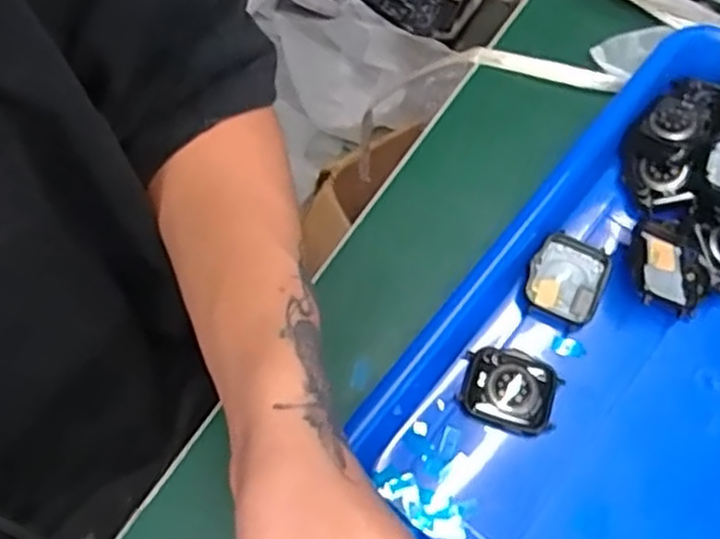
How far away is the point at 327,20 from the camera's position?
1183 millimetres

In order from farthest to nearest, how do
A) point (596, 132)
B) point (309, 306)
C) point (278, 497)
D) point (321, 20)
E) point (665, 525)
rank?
point (321, 20) → point (596, 132) → point (665, 525) → point (309, 306) → point (278, 497)

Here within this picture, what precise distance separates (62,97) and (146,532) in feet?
0.67

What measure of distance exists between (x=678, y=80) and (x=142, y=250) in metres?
0.31

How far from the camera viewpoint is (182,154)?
1.148ft

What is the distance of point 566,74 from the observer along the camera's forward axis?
413mm

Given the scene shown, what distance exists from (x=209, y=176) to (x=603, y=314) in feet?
0.69

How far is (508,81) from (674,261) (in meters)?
0.14

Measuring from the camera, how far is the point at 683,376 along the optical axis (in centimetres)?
36.0

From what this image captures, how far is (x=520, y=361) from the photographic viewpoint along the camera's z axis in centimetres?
35.6

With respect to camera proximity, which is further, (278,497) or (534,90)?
(534,90)

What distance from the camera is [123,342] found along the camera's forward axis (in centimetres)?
39.5

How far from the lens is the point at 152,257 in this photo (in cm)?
39.6

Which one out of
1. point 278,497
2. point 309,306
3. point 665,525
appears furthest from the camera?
point 665,525

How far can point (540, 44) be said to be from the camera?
0.42 meters

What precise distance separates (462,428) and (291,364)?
0.12 m

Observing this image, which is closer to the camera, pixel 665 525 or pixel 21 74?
pixel 21 74

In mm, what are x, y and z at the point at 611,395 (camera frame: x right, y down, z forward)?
(126, 63, 362)

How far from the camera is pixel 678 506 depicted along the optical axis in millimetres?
345

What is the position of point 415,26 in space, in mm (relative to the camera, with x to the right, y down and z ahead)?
(83, -360, 1065)

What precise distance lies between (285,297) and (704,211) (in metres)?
0.22

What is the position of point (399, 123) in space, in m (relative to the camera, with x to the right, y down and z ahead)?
(0.061, -0.227, 1.119)

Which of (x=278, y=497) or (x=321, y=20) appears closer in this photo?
(x=278, y=497)
